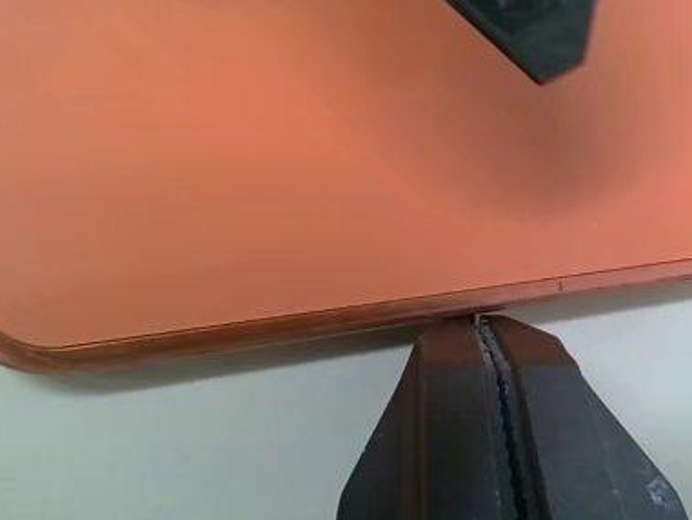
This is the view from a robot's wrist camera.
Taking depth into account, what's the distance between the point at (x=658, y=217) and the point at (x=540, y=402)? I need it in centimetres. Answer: 4.6 cm
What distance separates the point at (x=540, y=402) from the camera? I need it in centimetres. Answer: 6.8 cm
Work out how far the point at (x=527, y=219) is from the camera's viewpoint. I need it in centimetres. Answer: 9.2 cm
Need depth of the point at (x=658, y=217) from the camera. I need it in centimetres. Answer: 10.1 cm
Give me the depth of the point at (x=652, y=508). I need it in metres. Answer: 0.059 m
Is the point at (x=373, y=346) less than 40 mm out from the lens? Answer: no
